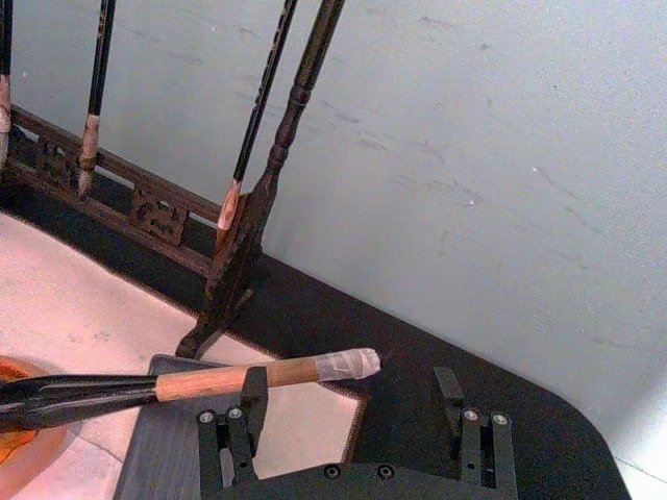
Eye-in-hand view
The point at (x=96, y=346) has a depth from the camera of 28.8 centimeters.
The point at (x=406, y=394) lies at a distance from the point at (x=515, y=204) of about 21.0 centimeters.
The distance of the point at (x=96, y=346) from the point at (x=224, y=293) is about 9.6 centimeters.
From where the picture was taken, the point at (x=602, y=115) is about 35.5 centimeters away.
Depth-wise, of the point at (x=224, y=293) and the point at (x=406, y=394), the nearer is the point at (x=224, y=293).
Measured point to point, the point at (x=602, y=115) and the point at (x=526, y=207) are 10.0 centimeters apart.
Along the camera's viewing axis, the point at (x=515, y=204) is 40.1 centimeters out.
The camera sees the point at (x=396, y=38) at a depth of 37.8 centimeters.
